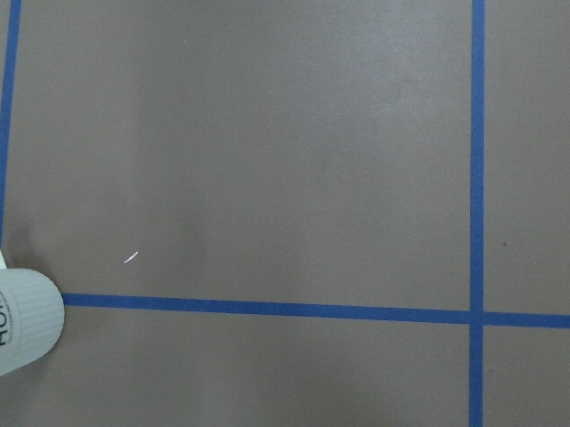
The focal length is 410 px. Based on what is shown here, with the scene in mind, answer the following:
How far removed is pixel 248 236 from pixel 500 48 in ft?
0.82

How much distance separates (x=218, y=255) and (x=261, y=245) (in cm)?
3.6

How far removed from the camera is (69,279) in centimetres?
33.9

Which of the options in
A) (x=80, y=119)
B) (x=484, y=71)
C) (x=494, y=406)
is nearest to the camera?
(x=494, y=406)

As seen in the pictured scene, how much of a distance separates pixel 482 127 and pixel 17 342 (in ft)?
1.24

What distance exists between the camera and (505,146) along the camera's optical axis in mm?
322

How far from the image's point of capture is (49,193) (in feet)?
1.14

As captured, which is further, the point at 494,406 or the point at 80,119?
the point at 80,119

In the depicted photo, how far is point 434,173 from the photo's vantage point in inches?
12.78

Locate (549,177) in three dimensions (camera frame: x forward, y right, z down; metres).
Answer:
(0.318, 0.205, -0.027)

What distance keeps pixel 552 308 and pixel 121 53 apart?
1.323ft

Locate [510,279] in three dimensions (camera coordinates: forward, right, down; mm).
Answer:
(314, 173, 52)

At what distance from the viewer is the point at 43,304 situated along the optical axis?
0.31 m

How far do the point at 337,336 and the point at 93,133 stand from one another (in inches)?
10.33

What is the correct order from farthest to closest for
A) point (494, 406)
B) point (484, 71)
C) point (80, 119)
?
1. point (80, 119)
2. point (484, 71)
3. point (494, 406)

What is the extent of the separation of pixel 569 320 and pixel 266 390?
9.31 inches

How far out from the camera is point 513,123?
323 mm

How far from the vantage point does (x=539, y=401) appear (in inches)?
12.03

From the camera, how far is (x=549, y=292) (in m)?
0.31

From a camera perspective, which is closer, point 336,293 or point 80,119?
point 336,293

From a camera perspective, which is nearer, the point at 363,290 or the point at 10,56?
the point at 363,290

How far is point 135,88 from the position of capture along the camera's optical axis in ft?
1.14

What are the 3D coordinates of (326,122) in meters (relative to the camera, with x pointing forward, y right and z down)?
(0.334, 0.034, -0.073)
